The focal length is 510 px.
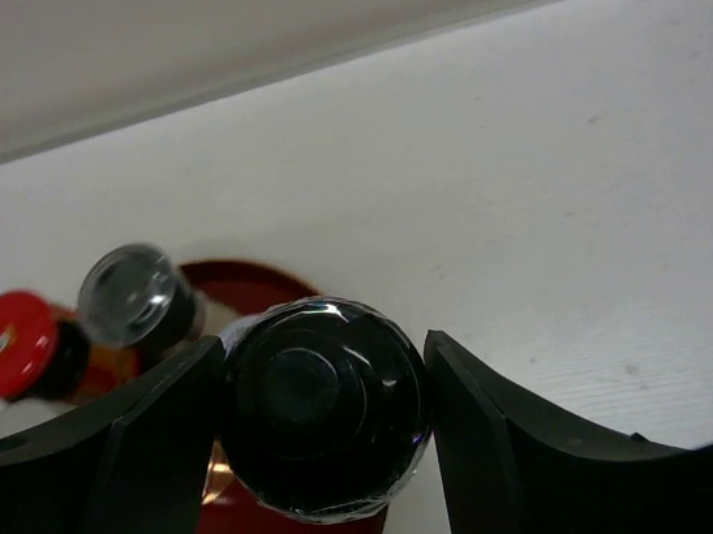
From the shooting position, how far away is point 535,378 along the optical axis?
350 millimetres

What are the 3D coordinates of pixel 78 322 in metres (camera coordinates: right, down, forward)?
(-0.159, 0.032, 0.287)

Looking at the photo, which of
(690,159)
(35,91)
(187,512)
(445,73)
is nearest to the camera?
(187,512)

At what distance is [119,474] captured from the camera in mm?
78

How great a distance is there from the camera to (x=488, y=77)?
468 millimetres

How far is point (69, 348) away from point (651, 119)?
1.491ft

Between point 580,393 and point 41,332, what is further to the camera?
point 580,393

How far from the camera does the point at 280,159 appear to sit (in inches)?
18.86

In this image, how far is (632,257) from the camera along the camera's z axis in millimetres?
371

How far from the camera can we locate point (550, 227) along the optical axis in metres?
0.394

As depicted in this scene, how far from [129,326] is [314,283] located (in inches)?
6.62

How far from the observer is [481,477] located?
0.090 metres

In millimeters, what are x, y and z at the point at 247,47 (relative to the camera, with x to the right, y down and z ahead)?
(-110, -221, 515)

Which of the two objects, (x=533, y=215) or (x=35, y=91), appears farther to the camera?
(x=35, y=91)

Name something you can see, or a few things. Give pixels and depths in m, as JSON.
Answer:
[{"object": "wrapped jar", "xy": [323, 412], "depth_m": 0.120}]

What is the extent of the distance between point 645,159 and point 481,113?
0.135m

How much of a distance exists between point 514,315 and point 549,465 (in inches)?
12.75

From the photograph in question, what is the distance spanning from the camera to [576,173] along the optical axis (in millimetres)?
409
